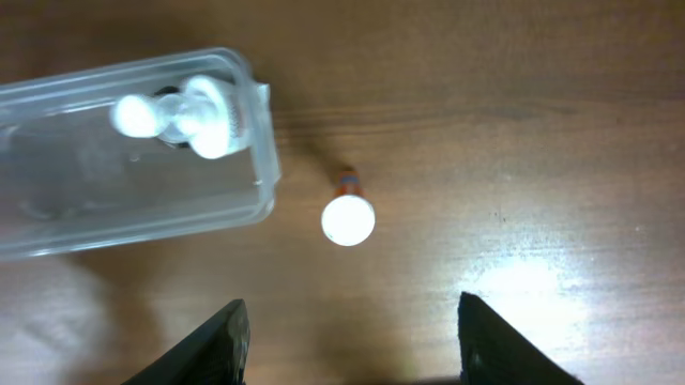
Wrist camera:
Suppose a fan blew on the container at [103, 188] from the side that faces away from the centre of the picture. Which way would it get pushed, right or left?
right
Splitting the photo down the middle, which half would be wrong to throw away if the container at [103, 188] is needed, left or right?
left
